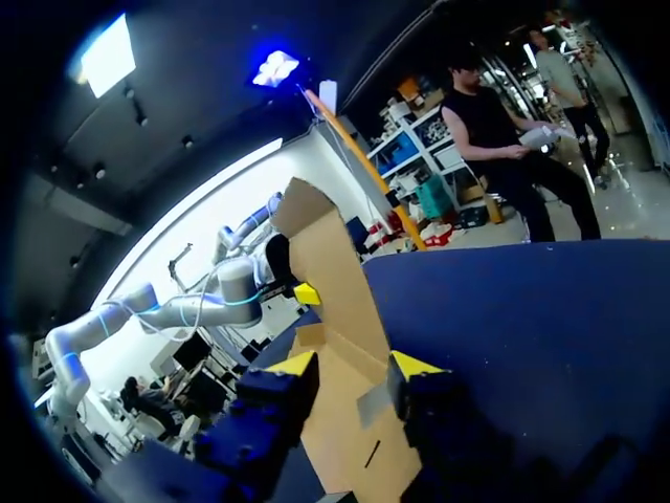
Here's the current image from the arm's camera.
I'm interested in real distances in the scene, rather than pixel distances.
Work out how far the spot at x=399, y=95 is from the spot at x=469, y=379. 326 cm
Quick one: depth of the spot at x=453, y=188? 257 cm
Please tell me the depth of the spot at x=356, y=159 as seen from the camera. 340 cm
